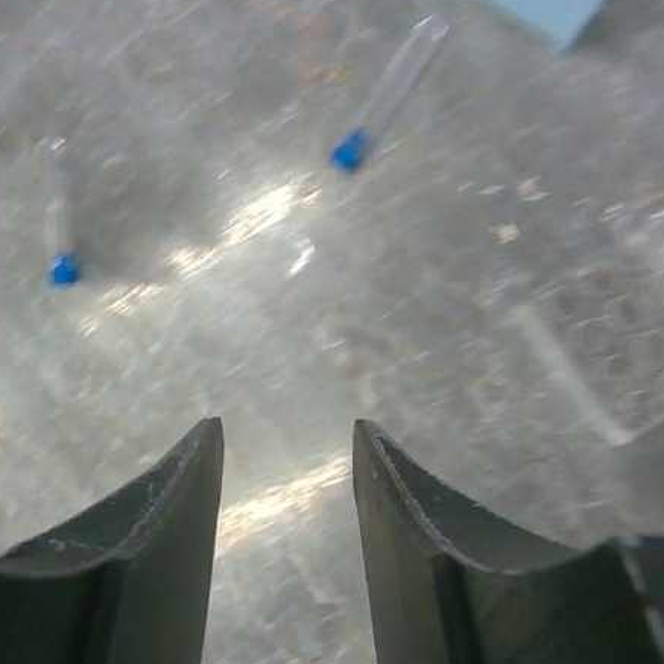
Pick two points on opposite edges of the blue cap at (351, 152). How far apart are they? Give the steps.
True size ≈ 2.3 cm
Opposite edges: (338, 167), (367, 135)
Size in pixels = √((367 - 338)² + (167 - 135)²) = 43 px
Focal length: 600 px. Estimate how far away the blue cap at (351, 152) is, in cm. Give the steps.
Depth = focal length × true size / size in pixels = 600 × 2.3 / 43 = 32.1 cm
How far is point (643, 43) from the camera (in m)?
0.28
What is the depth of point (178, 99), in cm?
32.9
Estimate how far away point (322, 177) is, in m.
0.32
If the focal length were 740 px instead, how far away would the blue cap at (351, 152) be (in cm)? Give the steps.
Depth = focal length × true size / size in pixels = 740 × 2.3 / 43 = 39.6 cm
